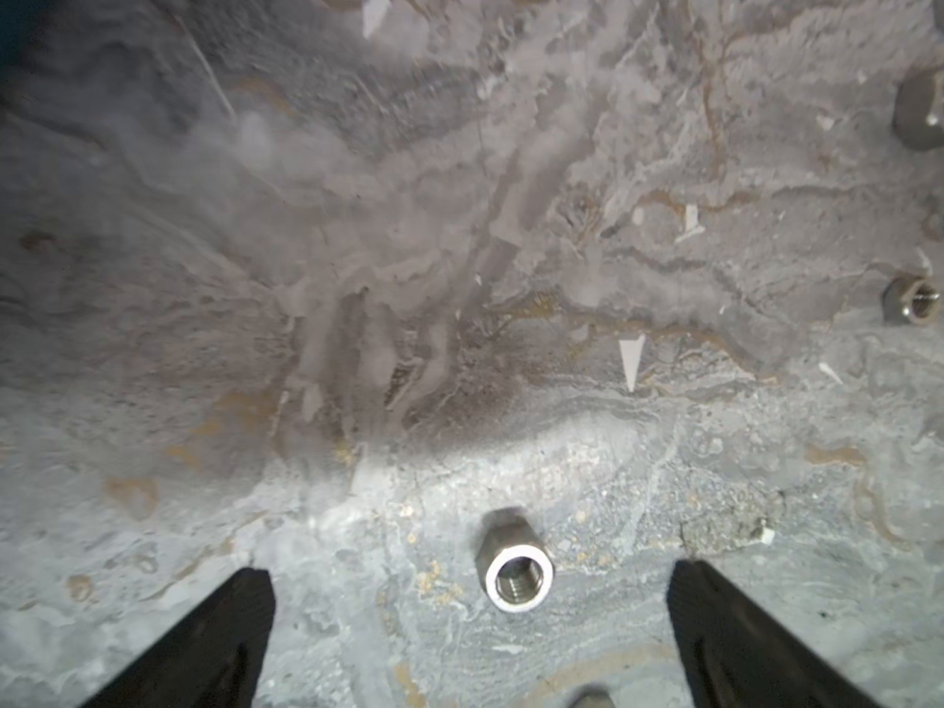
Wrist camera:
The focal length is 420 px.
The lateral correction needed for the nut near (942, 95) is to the right.
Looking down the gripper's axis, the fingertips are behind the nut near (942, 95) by 10.6 centimetres.
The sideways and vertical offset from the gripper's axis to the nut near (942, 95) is 16.6 centimetres right and 9.3 centimetres up.
